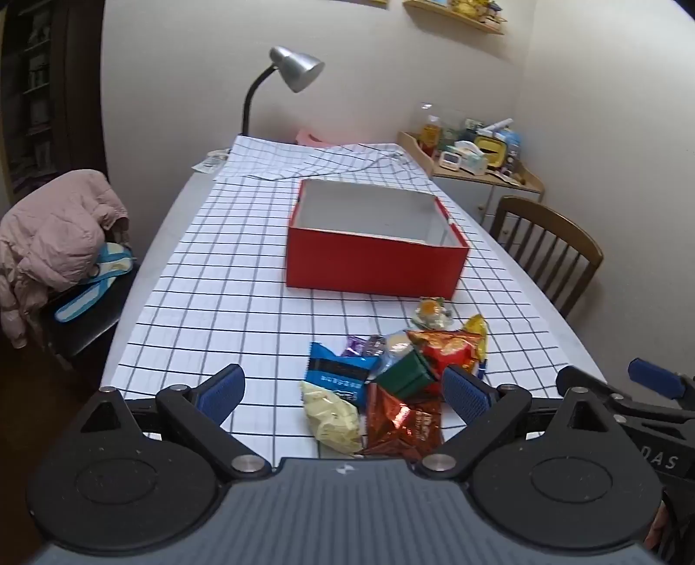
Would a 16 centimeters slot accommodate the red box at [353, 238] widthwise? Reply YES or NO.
NO.

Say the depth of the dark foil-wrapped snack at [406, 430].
11.5 inches.

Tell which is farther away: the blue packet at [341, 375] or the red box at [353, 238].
The red box.

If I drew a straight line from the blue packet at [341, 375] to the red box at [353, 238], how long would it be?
7.7 inches.

